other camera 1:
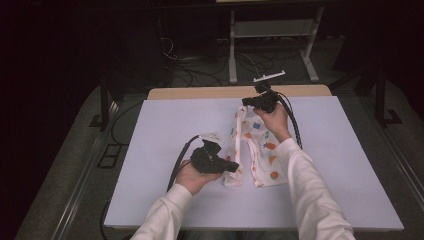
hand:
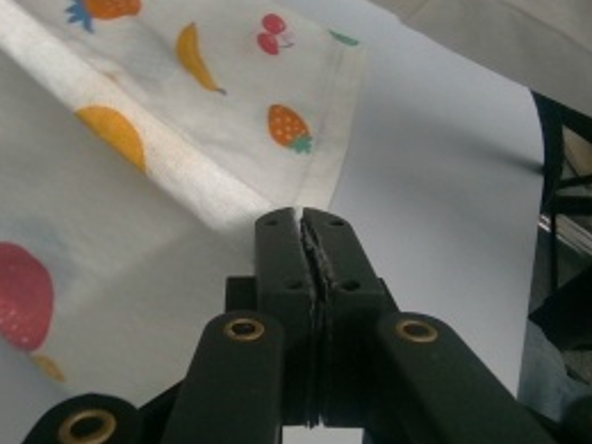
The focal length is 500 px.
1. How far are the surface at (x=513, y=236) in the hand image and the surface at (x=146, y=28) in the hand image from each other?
0.223 m
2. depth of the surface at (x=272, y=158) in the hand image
0.231 m
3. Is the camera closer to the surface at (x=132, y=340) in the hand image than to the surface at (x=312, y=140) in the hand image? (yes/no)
yes
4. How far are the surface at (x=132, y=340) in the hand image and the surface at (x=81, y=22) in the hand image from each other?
0.156 m
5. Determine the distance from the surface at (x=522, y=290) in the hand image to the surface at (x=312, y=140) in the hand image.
0.134 m
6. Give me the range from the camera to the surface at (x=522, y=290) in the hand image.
0.266 m
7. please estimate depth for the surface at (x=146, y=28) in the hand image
0.237 m
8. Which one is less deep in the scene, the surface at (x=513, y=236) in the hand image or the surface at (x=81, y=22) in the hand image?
the surface at (x=81, y=22) in the hand image
